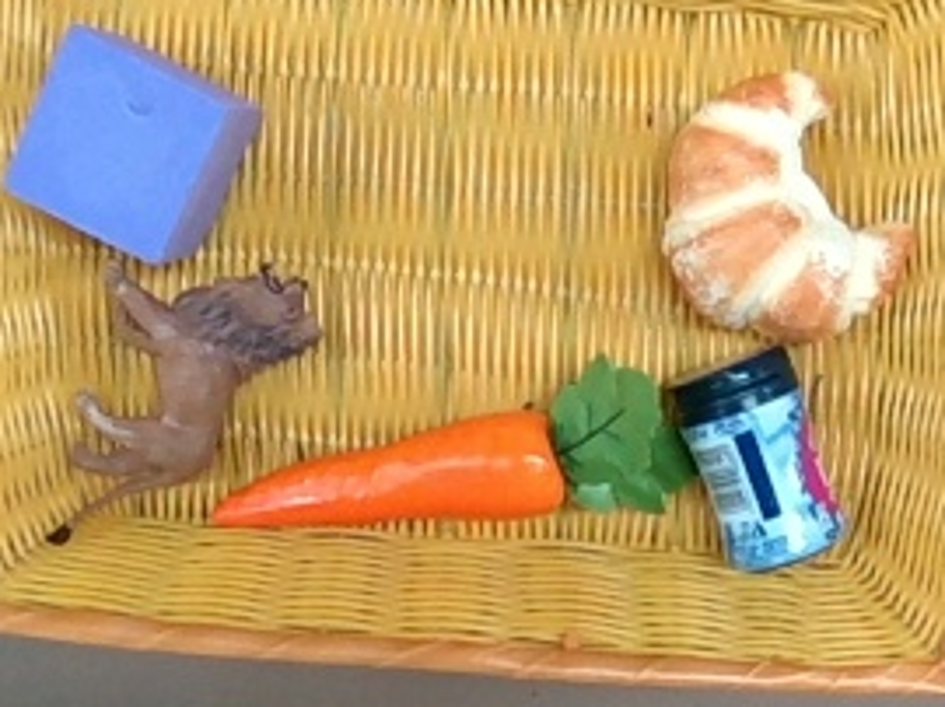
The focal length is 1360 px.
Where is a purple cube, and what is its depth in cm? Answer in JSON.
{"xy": [134, 145], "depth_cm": 46.5}
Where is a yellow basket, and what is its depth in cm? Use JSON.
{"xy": [477, 29], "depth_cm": 51.7}
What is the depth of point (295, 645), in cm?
50.3
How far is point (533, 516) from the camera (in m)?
0.55
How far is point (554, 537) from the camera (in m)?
0.55
